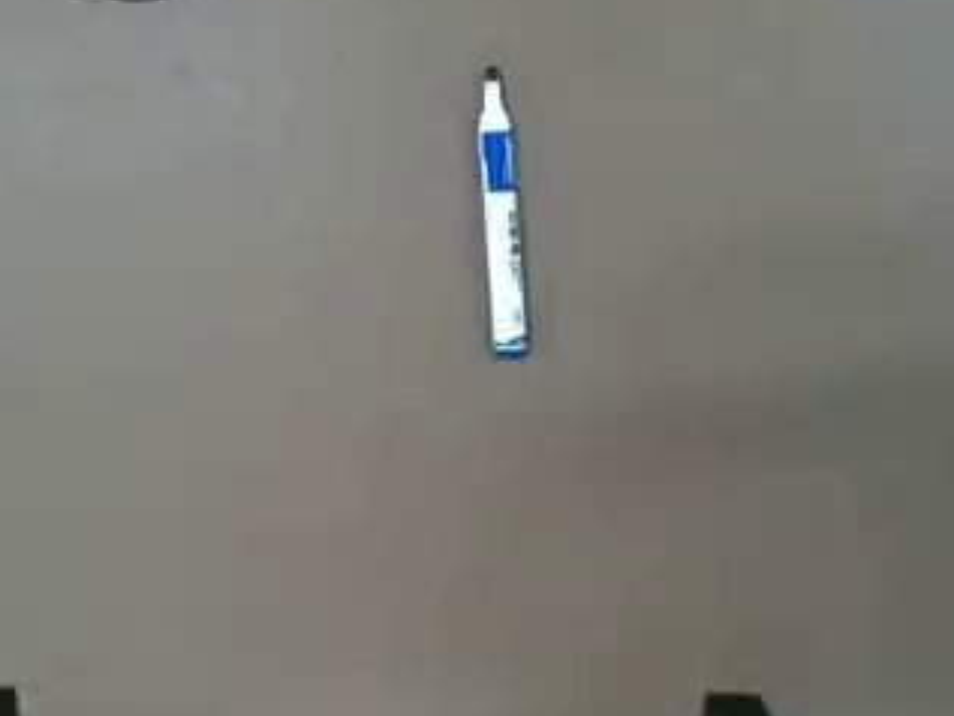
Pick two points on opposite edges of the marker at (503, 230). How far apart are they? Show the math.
True size ≈ 13.5 cm
Edge pixels: (493, 70), (511, 358)
Size in the image = √((511 − 493)² + (358 − 70)²) = 289 px
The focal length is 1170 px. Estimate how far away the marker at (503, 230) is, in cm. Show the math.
Distance from the camera = focal length × true size / size in the image = 1170 × 13.5 / 289 = 54.7 cm
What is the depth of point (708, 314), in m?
0.560
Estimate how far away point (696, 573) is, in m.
0.580
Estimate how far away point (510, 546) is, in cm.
58.2
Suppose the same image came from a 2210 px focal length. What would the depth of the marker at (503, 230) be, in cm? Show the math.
Distance from the camera = focal length × true size / size in the image = 2210 × 13.5 / 289 = 103.2 cm
